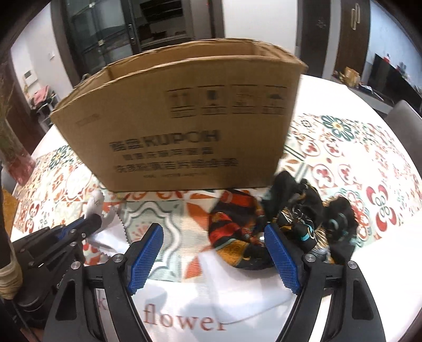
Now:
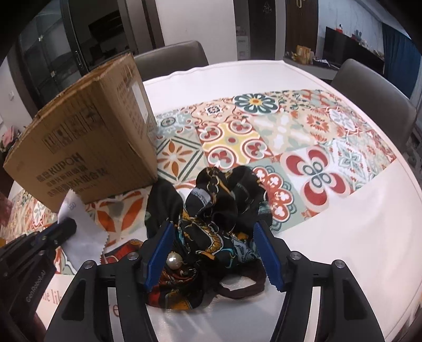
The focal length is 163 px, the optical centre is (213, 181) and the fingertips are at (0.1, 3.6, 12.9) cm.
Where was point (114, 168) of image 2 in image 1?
[246, 162]
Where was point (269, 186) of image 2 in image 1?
[357, 209]
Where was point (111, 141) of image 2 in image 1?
[270, 134]
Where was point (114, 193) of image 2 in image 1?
[214, 187]
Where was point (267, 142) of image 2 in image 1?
[353, 170]
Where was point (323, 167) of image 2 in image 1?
[385, 201]
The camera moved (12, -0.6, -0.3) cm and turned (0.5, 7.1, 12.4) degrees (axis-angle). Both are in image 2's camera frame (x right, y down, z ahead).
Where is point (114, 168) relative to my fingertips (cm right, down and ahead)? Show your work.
Match in image 1: (246, 162)
Lens distortion: too large to triangulate
Depth: about 15.9 cm
Right of the camera: about -11.1 cm
Down from the camera: about -1.4 cm
Offset = (right, down, depth) - fingertips = (-11.1, -1.4, 15.9) - (0.1, 3.6, 12.9) = (-11.2, -5.0, 3.0) cm
Between the fingers? no
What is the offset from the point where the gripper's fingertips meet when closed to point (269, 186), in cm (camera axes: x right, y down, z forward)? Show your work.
Match in image 1: (357, 209)
Lens distortion: too large to triangulate
Depth: about 18.7 cm
Right of the camera: about 6.7 cm
Down from the camera: about 0.7 cm
Offset = (right, down, depth) - fingertips = (6.7, 0.7, 18.7) - (0.1, 3.6, 12.9) = (6.6, -2.9, 5.8) cm
Between the fingers? no
